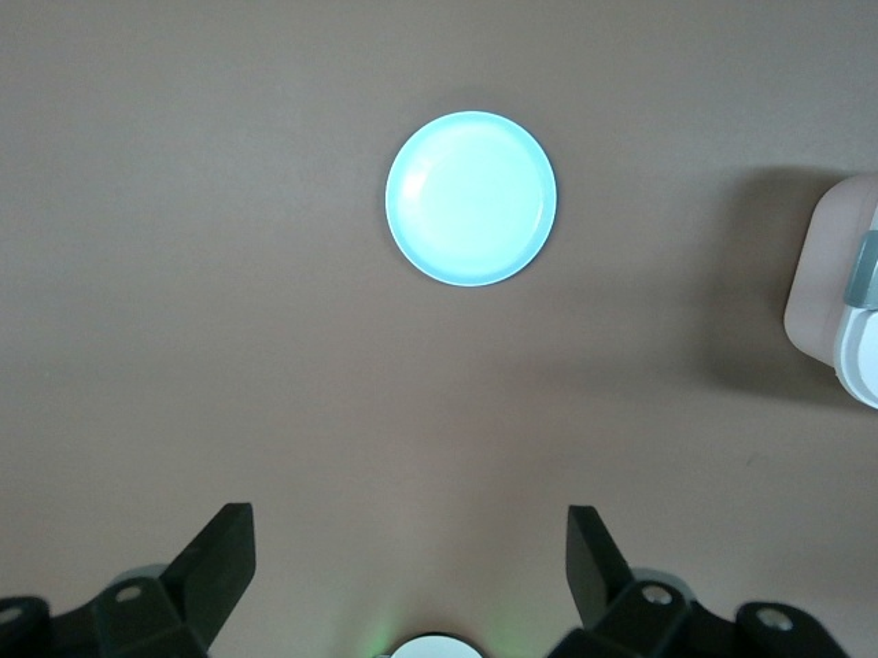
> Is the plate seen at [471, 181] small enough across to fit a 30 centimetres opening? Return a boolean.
True
